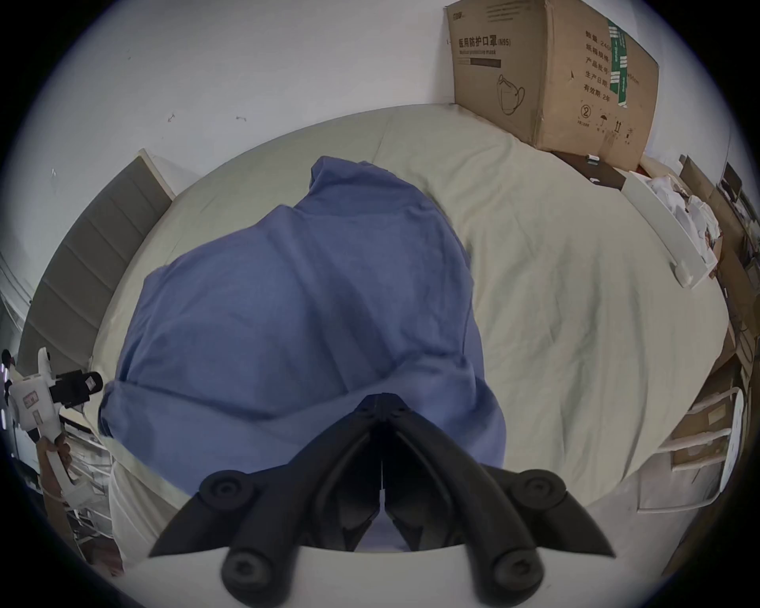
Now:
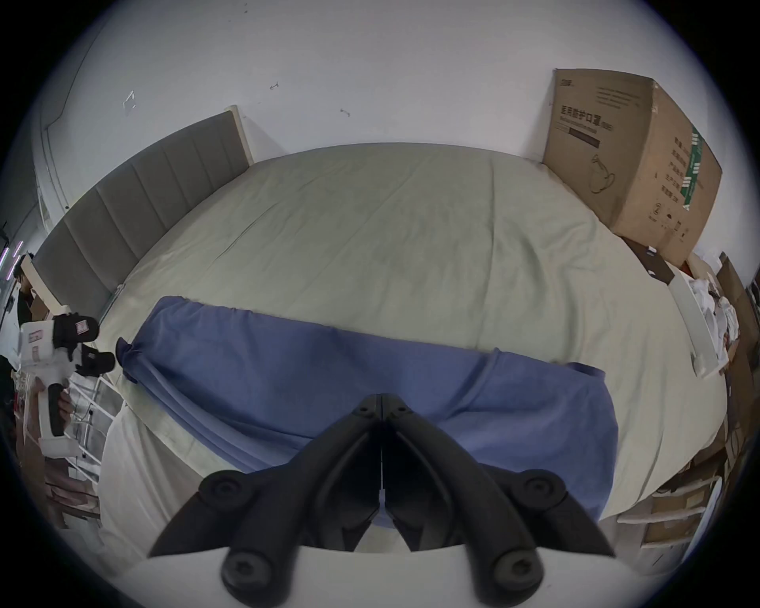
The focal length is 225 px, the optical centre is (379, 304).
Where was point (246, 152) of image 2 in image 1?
[165, 188]
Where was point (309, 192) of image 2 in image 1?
[208, 213]
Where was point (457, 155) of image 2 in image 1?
[354, 122]
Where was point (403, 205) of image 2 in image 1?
[280, 195]
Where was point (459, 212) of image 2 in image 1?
hidden
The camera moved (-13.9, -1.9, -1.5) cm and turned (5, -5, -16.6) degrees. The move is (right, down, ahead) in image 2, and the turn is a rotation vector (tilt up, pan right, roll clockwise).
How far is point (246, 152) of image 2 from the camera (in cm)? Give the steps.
Match in image 1: (165, 188)
Lens distortion: too large to triangulate
Depth ≈ 89.0 cm
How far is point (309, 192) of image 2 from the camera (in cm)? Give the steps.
Match in image 1: (208, 213)
Lens distortion: too large to triangulate
Depth ≈ 50.5 cm
